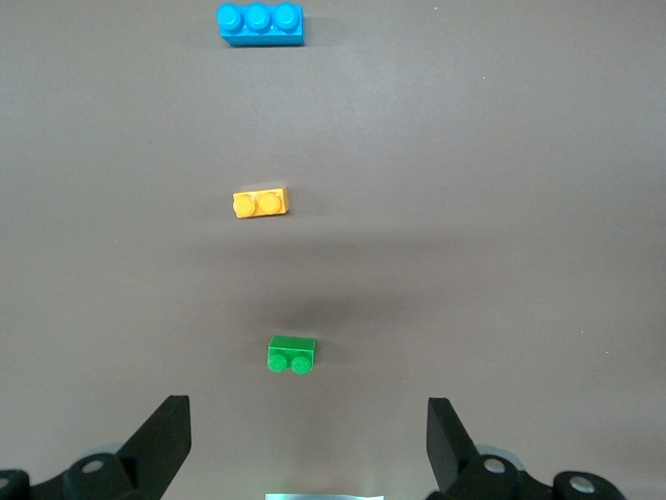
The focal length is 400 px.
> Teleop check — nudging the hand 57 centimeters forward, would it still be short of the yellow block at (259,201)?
no
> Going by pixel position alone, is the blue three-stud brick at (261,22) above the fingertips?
yes
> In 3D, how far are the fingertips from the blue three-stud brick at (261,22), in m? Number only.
0.423
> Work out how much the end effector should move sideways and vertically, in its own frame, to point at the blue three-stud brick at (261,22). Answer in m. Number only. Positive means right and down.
(-0.072, -0.290)
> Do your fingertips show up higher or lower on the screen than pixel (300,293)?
lower
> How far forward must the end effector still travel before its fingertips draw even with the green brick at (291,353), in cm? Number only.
38.1
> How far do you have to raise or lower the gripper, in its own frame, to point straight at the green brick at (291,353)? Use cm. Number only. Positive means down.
10.7
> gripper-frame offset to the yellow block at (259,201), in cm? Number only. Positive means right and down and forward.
(-8.7, -9.8, 35.4)
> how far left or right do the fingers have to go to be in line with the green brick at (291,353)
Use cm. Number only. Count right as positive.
-5.1
